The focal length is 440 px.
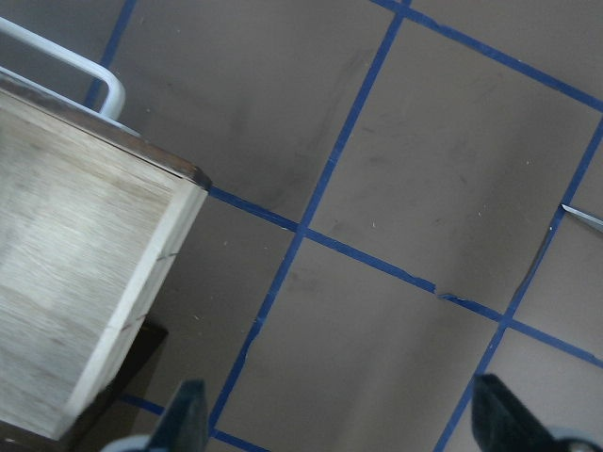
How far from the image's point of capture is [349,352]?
46.4cm

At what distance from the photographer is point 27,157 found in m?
0.325

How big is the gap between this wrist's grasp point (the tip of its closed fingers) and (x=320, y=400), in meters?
0.334

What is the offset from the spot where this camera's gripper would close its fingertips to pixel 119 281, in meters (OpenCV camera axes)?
(-0.150, -0.017, 0.169)

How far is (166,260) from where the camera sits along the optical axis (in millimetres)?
316

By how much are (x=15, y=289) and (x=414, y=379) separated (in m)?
0.382

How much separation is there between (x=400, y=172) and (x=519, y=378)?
10.17 inches

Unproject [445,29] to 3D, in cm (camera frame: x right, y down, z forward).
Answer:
(14.0, -19.5, 42.9)

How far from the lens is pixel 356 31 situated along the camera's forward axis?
1.402 feet

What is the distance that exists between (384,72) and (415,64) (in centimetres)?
3.1

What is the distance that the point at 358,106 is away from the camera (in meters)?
0.435

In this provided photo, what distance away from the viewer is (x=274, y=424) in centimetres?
47.1

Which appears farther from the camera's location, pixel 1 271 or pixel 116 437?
pixel 116 437

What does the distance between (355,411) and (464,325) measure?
149 mm

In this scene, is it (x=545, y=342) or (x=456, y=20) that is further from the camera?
(x=545, y=342)

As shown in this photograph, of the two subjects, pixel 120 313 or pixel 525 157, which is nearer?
pixel 120 313

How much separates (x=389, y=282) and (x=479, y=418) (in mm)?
319

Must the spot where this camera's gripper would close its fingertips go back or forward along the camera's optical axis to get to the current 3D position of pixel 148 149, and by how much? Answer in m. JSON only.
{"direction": "forward", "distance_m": 0.109}

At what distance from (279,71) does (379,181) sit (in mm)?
147

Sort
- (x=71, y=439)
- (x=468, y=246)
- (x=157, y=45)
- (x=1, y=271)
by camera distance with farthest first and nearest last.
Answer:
(x=468, y=246) → (x=157, y=45) → (x=1, y=271) → (x=71, y=439)

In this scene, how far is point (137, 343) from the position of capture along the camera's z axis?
40.9cm

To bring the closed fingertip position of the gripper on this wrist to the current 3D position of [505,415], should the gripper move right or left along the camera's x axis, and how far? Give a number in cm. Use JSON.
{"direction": "right", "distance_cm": 4.4}

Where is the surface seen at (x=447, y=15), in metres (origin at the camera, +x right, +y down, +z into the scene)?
(0.141, -0.208, 0.428)

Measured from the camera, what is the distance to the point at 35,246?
32.4cm

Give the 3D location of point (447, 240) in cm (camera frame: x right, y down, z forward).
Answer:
(14.9, 1.3, 45.3)

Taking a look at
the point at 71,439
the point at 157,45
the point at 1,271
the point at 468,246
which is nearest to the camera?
the point at 71,439

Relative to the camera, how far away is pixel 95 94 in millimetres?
429
